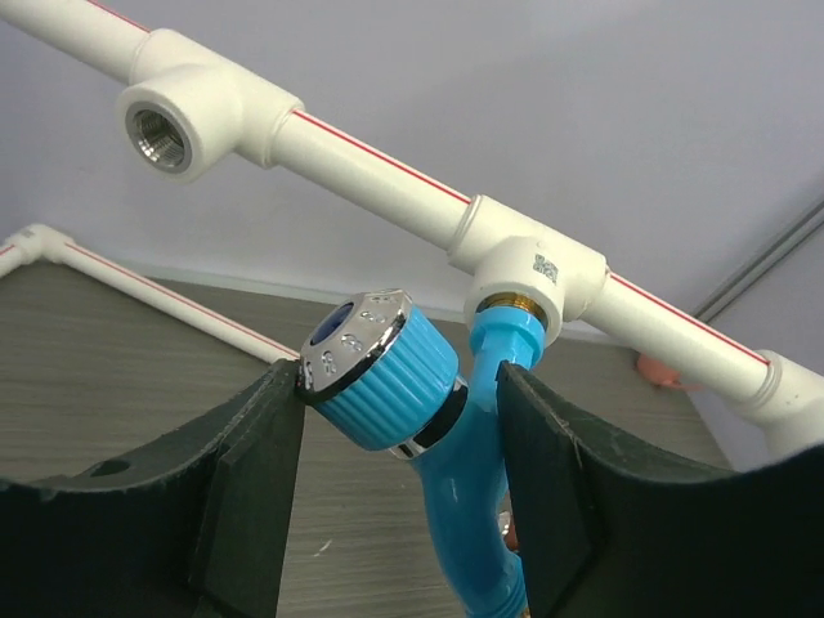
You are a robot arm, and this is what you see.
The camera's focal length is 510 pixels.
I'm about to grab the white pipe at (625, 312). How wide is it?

~2.2 cm

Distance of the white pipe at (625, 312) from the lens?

~21.3 cm

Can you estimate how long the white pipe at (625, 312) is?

~8.2 cm

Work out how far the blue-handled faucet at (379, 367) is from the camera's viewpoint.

~12.2 cm

